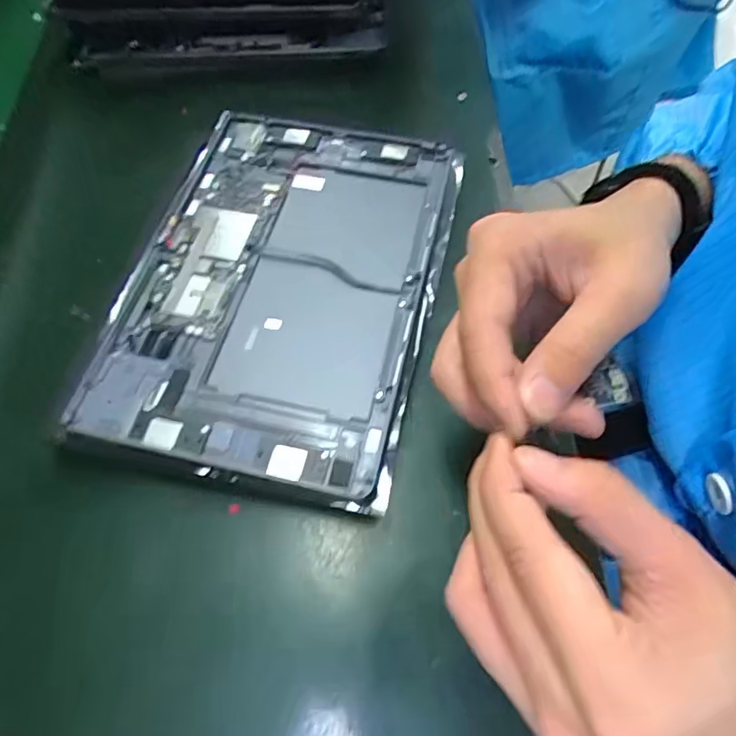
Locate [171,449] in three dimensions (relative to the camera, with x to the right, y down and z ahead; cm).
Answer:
(-9.8, 4.1, 27.4)

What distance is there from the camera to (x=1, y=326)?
13.07 inches

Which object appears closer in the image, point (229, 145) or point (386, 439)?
point (386, 439)

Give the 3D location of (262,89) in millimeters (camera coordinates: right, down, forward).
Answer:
(-89, -233, 458)

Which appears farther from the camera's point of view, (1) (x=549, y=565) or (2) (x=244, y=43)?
(2) (x=244, y=43)

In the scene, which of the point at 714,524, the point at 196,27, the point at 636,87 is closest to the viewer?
the point at 714,524

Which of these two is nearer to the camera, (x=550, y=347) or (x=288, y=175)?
(x=550, y=347)

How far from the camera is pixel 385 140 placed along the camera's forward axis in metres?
0.380

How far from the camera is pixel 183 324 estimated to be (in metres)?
0.314

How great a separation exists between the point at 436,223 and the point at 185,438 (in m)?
0.198

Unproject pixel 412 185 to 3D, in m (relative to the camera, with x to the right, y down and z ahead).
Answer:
(0.030, -0.122, 0.367)

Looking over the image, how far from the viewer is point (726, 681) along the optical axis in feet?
0.496

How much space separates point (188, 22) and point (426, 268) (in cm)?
27.8

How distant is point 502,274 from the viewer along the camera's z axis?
0.693 ft

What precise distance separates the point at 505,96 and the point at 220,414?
587mm

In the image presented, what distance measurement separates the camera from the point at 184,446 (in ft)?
0.909

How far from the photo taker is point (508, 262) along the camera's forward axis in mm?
212

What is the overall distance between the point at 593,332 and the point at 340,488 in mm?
137

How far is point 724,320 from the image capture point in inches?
10.08

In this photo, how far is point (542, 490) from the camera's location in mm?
180

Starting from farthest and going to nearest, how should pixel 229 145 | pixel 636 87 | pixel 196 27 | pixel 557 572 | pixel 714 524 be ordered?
pixel 636 87
pixel 196 27
pixel 229 145
pixel 714 524
pixel 557 572

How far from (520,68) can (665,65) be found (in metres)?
0.236

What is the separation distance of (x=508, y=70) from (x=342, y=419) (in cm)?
56.0
